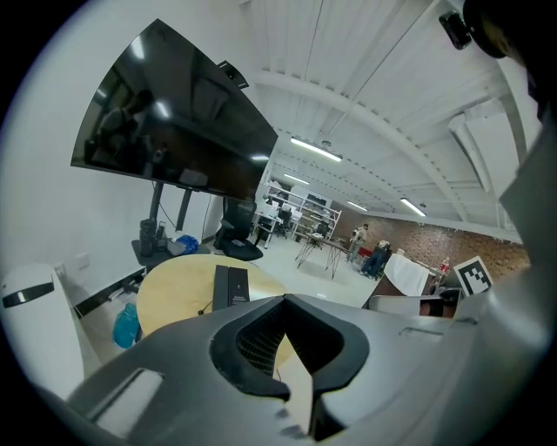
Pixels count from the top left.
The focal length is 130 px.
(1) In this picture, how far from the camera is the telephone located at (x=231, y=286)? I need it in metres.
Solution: About 0.378 metres from the camera.
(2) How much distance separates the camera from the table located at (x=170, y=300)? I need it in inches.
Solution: 11.3 inches or so.
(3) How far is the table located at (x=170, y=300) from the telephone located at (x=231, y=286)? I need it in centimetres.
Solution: approx 19.6 centimetres
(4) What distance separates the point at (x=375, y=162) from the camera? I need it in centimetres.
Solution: Roughly 242.5 centimetres.
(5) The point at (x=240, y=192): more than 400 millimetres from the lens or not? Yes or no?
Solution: Yes
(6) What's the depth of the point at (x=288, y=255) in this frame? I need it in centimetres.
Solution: It's about 302.8 centimetres away.
